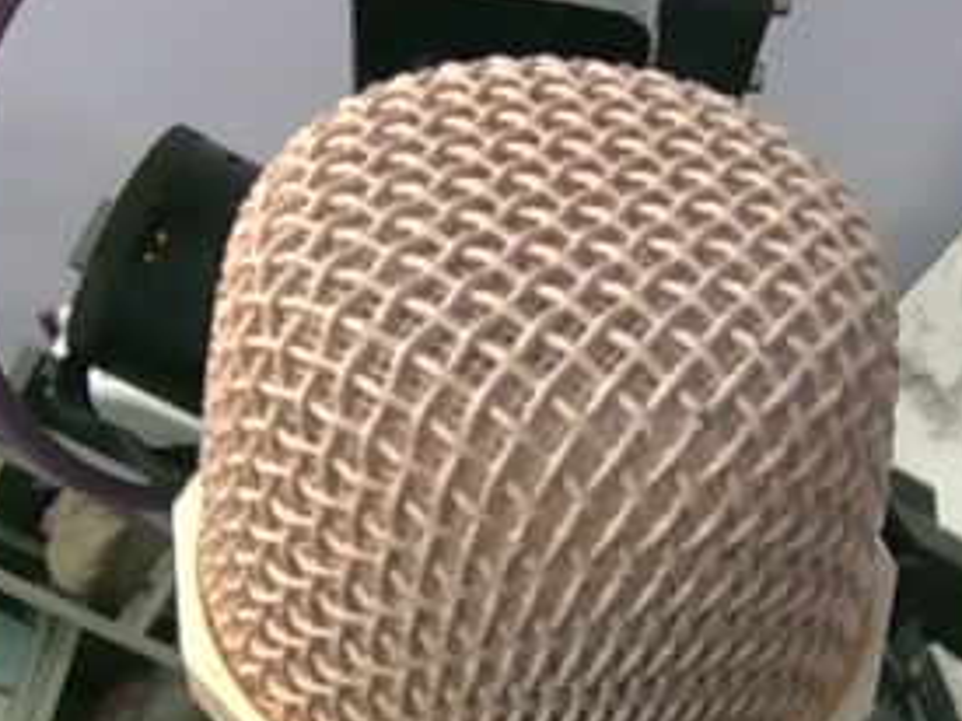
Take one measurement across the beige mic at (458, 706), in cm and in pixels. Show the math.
Real size ≈ 4.5 cm
Edges: (201, 701), (865, 714)
Size in pixels = √((865 - 201)² + (714 - 701)²) = 664 px
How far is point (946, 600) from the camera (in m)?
0.274
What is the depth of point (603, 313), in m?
0.080
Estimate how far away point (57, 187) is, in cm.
83.1
